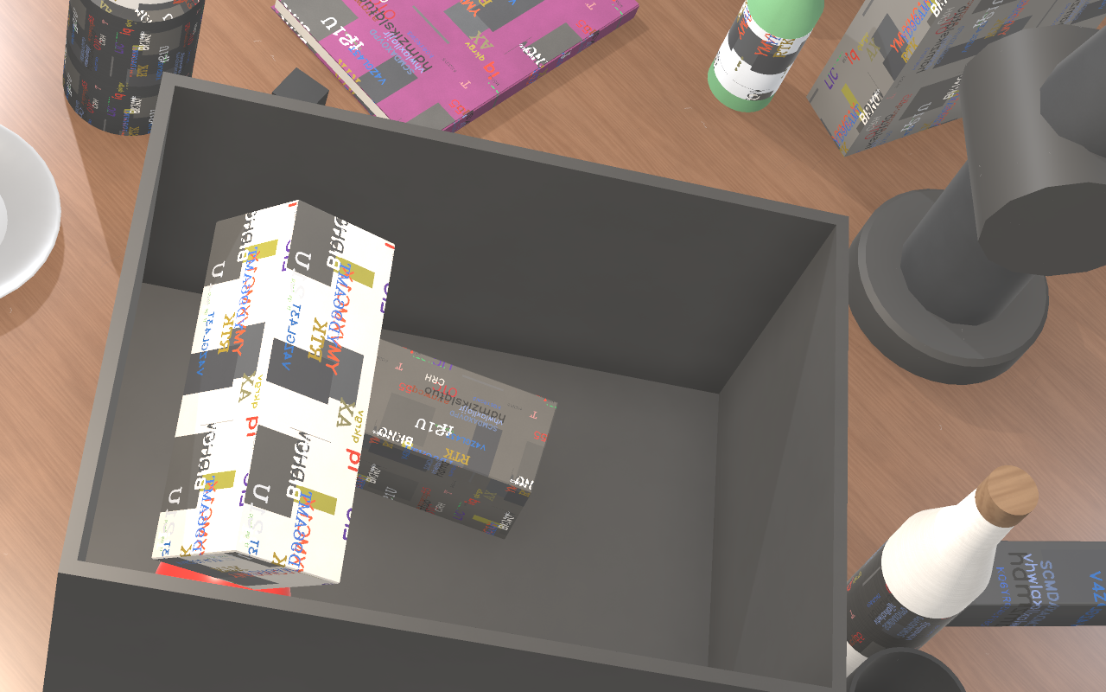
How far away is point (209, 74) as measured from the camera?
1431 millimetres

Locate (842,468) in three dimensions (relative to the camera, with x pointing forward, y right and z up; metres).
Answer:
(1.146, 0.157, -0.066)

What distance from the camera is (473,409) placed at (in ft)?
4.174

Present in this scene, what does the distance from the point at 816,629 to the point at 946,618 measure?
0.151 metres

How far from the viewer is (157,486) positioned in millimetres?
1276

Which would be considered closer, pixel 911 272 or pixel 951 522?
pixel 951 522

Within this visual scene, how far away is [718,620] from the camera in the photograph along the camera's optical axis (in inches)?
51.45

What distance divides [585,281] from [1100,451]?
0.414 metres

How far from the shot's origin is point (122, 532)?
4.122 ft

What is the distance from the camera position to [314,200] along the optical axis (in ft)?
4.078

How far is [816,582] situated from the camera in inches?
44.80

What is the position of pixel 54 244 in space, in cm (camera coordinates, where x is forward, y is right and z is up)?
(132.1, -31.2, 6.4)

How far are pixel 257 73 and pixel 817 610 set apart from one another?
1.865ft

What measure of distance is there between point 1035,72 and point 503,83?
1.221ft

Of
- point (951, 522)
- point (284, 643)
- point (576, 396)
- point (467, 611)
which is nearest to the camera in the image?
point (284, 643)

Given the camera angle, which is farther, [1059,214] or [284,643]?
[1059,214]

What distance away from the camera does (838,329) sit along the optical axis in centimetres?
118.9
